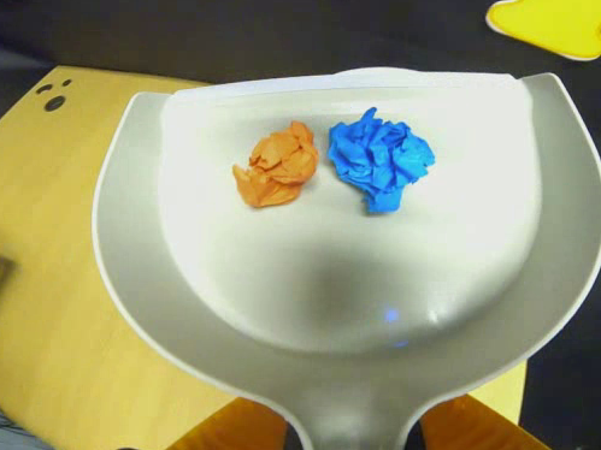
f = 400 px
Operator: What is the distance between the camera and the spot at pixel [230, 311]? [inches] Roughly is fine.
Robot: 6 inches
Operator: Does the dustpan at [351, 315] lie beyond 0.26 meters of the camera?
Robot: no
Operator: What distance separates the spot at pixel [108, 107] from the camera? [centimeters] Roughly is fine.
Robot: 66 centimeters
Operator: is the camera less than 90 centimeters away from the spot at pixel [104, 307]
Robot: yes
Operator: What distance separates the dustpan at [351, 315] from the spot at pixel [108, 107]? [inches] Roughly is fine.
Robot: 28 inches
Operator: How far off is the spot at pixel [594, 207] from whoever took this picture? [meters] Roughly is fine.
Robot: 0.10 meters
